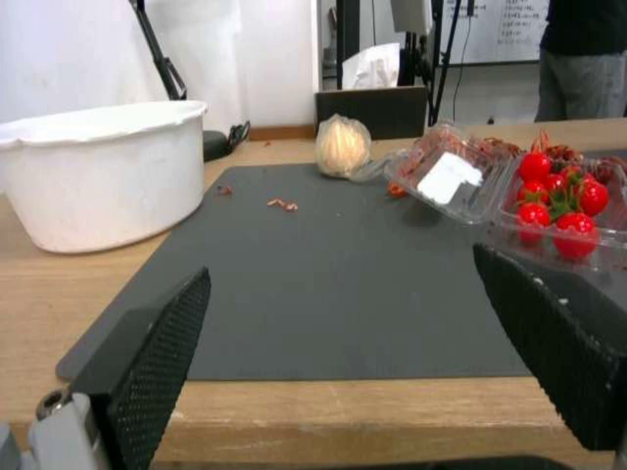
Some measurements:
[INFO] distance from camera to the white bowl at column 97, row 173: 29.0 centimetres
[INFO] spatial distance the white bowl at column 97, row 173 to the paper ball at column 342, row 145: 29.0 centimetres
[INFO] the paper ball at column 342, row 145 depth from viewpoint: 44.6 centimetres
